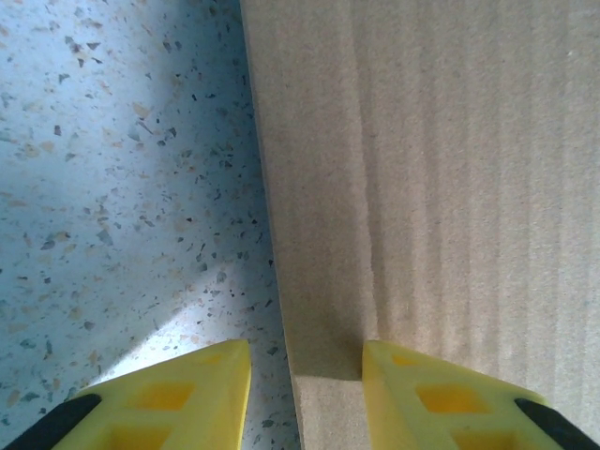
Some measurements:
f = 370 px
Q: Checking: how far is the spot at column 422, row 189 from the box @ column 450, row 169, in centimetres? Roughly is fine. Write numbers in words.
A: one centimetre
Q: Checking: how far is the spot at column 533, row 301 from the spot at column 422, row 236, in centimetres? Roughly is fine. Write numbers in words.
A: five centimetres
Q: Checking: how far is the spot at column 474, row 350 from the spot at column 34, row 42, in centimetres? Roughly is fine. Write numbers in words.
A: fourteen centimetres
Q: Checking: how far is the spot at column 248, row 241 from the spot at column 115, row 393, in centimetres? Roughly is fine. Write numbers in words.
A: six centimetres
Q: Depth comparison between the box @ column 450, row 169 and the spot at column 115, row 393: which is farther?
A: the box @ column 450, row 169
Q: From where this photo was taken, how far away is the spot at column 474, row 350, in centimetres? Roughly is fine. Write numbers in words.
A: eleven centimetres
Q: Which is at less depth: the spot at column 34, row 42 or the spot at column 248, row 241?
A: the spot at column 34, row 42
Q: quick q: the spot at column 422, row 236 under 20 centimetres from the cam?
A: yes
